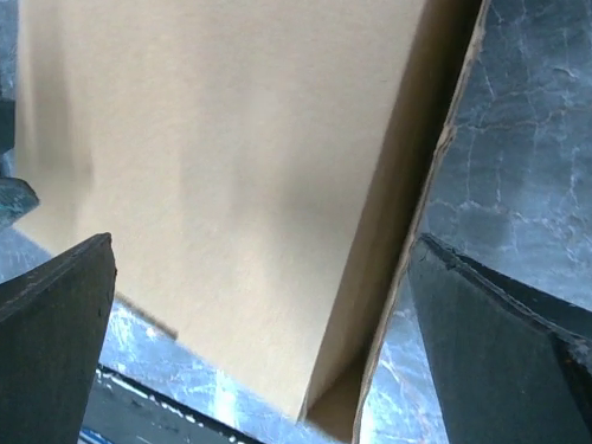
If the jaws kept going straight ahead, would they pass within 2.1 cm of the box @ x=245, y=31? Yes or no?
No.
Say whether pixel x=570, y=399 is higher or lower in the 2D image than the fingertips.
In the 2D image, pixel x=570, y=399 appears lower than the fingertips.
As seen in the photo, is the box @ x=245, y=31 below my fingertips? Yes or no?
No.
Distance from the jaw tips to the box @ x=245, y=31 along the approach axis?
It's 6.0 cm.
